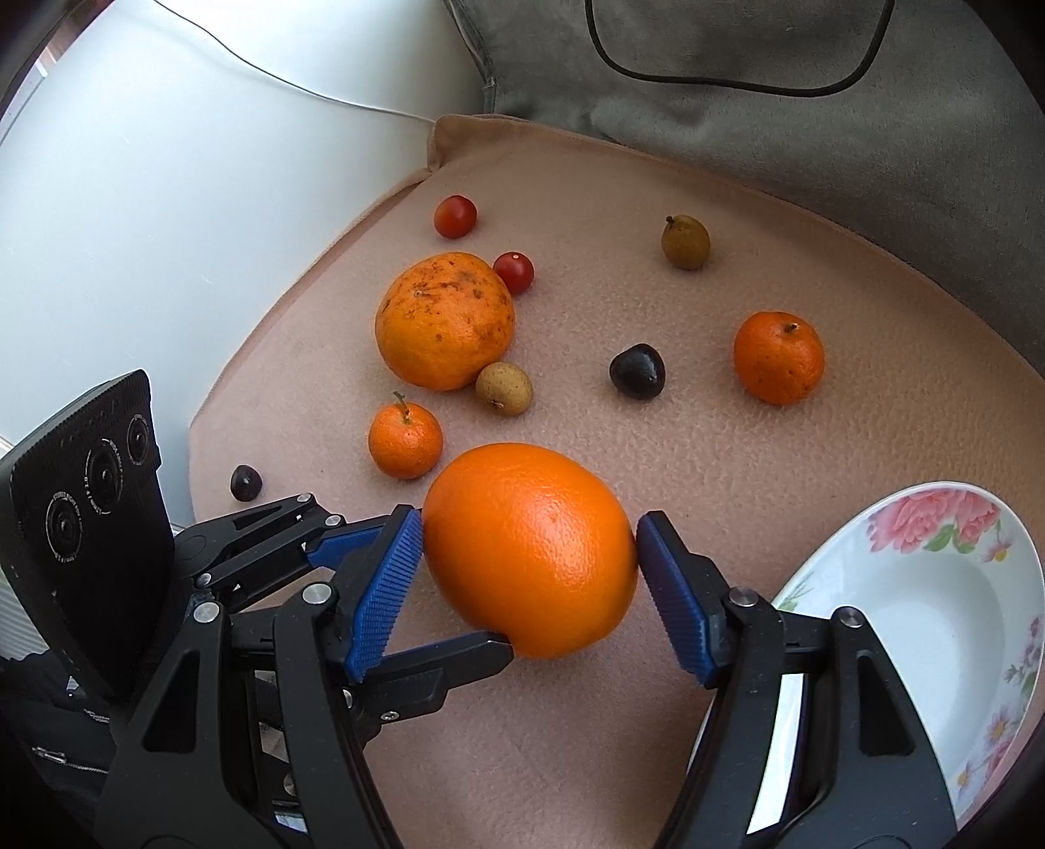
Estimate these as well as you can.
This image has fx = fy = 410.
A grasp on the brown longan requires a jaw opening of about 2.8 cm.
In this image, the depth of the brown longan is roughly 18.2 cm.
Checking the pink cloth against the smooth big orange, the one with less depth is the smooth big orange.
